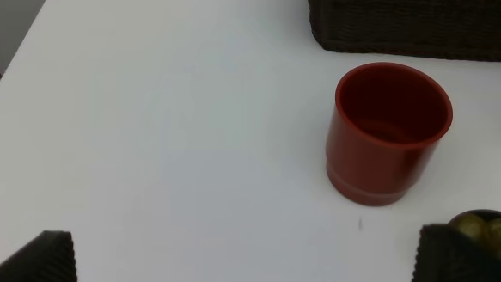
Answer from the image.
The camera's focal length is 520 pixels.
The mangosteen located at <480, 227> lies roughly 275 millimetres from the fingertips.
Projected onto the approach axis, the distance from the fingertips to the cup located at <389, 131> comes to 292 millimetres.
The side offset from the fingertips to the cup located at <389, 131> works out to 130 millimetres to the right.
